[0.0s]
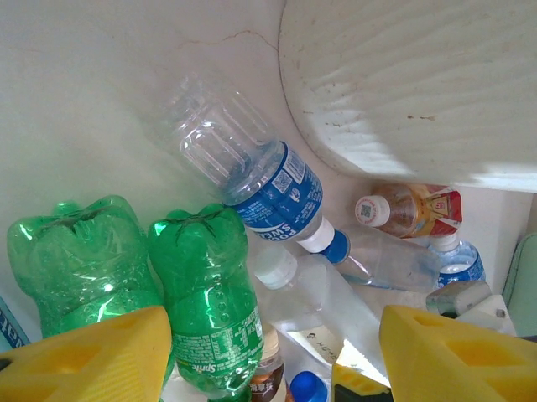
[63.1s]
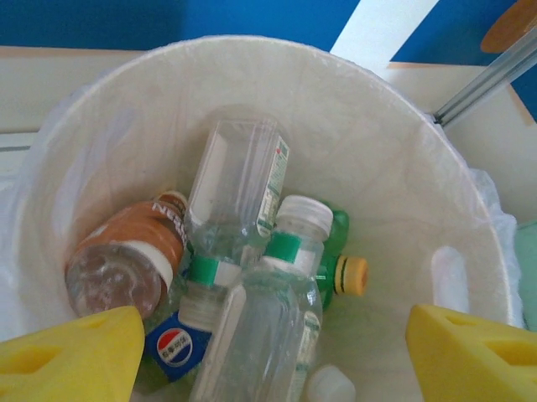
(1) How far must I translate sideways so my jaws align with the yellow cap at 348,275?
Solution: Right 0.057m.
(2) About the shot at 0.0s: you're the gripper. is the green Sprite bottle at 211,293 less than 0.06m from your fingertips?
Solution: Nope.
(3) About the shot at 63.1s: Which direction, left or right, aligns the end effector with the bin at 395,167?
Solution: Right.
